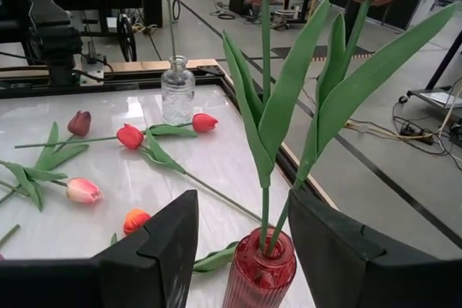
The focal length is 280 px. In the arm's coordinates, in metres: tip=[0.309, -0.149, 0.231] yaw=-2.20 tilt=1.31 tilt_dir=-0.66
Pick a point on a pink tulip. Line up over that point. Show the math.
Pink tulip: at (83, 192)
Spot straight below the gripper: below the image
Gap right in the image ≈ -0.173 m
Gap up in the image ≈ 0.195 m
Image right, in the arm's axes = (cos(yaw), sin(yaw)) = (cos(-2.20), sin(-2.20)) = (-0.589, -0.808)
Image up, in the arm's axes = (-sin(yaw), cos(yaw)) = (0.808, -0.589)
Move = gap right · image right + gap up · image up = -0.173 · (-0.589, -0.808) + 0.195 · (0.808, -0.589) = (0.259, 0.025) m
New position = tip + move = (0.309, -0.149) + (0.259, 0.025) = (0.568, -0.124) m
Distance to move = √(0.259² + 0.025²) = 0.260 m
Already lined up (within 0.02 m)? 0.260 ≥ 0.02, so no
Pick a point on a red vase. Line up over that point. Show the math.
Red vase: at (262, 274)
Spot straight below the gripper: below the image
Gap right in the image ≈ 0.034 m
Gap up in the image ≈ 0.036 m
Image right, in the arm's axes = (cos(yaw), sin(yaw)) = (cos(-2.20), sin(-2.20)) = (-0.589, -0.808)
Image up, in the arm's axes = (-sin(yaw), cos(yaw)) = (0.808, -0.589)
Move = gap right · image right + gap up · image up = 0.034 · (-0.589, -0.808) + 0.036 · (0.808, -0.589) = (0.009, -0.049) m
New position = tip + move = (0.309, -0.149) + (0.009, -0.049) = (0.318, -0.198) m
Distance to move = √(0.009² + (-0.049)²) = 0.050 m
Already lined up (within 0.02 m)? 0.050 ≥ 0.02, so no
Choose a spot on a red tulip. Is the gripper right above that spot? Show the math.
Red tulip: at (129, 135)
Spot straight below the gripper: below the image
Gap right in the image ≈ -0.145 m
Gap up in the image ≈ 0.329 m
Image right, in the arm's axes = (cos(yaw), sin(yaw)) = (cos(-2.20), sin(-2.20)) = (-0.589, -0.808)
Image up, in the arm's axes = (-sin(yaw), cos(yaw)) = (0.808, -0.589)
Move = gap right · image right + gap up · image up = -0.145 · (-0.589, -0.808) + 0.329 · (0.808, -0.589) = (0.351, -0.077) m
New position = tip + move = (0.309, -0.149) + (0.351, -0.077) = (0.660, -0.226) m
Distance to move = √(0.351² + (-0.077)²) = 0.359 m
Lined up (within 0.02 m)? 0.359 ≥ 0.02, so no
